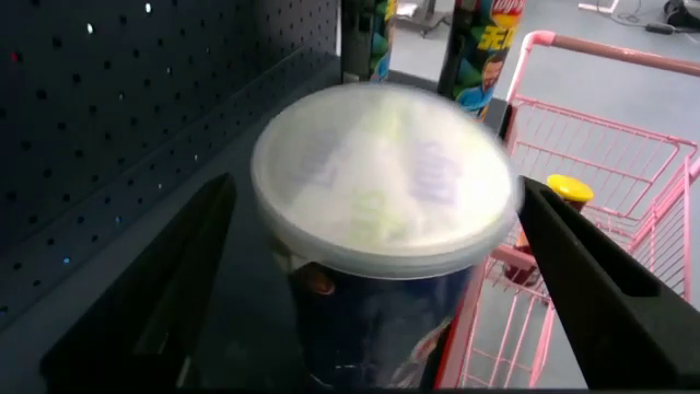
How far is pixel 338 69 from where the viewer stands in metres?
0.58

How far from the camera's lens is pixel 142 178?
0.33 m

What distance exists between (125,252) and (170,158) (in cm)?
10.0

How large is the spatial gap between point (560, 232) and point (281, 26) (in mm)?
459

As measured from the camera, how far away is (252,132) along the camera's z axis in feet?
1.49

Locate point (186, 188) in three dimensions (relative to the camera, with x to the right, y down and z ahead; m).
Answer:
(-0.172, -0.017, 0.377)

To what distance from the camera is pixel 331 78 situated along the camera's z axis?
56.2cm

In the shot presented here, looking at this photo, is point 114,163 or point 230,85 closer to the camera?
point 114,163

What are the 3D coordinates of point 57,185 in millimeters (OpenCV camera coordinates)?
(-221, -15, 269)

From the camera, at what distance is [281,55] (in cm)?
48.6

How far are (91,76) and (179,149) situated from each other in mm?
110

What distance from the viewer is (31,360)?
0.816 ft

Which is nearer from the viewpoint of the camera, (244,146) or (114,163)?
(114,163)

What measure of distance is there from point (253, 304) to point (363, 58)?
31.8 centimetres

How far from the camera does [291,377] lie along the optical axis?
0.25 meters

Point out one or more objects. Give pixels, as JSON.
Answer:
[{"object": "lid", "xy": [382, 180]}]

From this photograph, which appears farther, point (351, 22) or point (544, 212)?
point (351, 22)

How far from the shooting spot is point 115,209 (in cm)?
31.7
